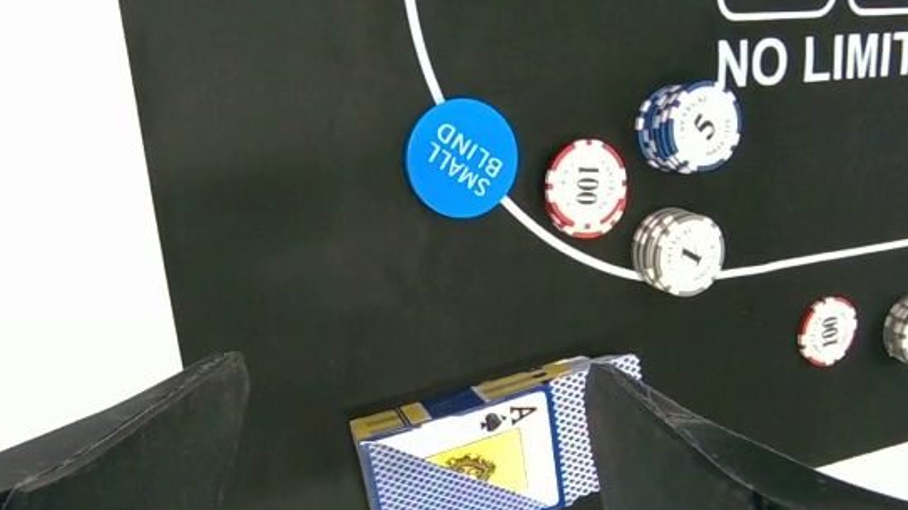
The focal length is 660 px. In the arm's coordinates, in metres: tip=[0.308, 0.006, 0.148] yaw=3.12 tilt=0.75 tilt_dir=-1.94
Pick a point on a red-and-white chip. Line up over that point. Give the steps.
Red-and-white chip: pixel (584, 176)
Where the gripper would land: (327, 281)
Offset right in the picture ≈ 0.114 m
Offset up in the picture ≈ 0.044 m
Picture right, in the arm's axes = (cos(yaw), sin(yaw)) = (cos(3.12), sin(3.12)) = (-1.000, 0.022)
Picture up, in the arm's axes = (-sin(yaw), cos(yaw)) = (-0.022, -1.000)
Move = offset right · picture right + offset up · picture up = 0.114 · (-1.000, 0.022) + 0.044 · (-0.022, -1.000) = (-0.115, -0.041) m
Target = tip + move = (0.308, 0.006) + (-0.115, -0.041) = (0.193, -0.035) m
Length of the move = √((-0.115)² + (-0.041)²) = 0.122 m
Lined up before the move (within 0.02 m)? 0.122 ≥ 0.02, so no
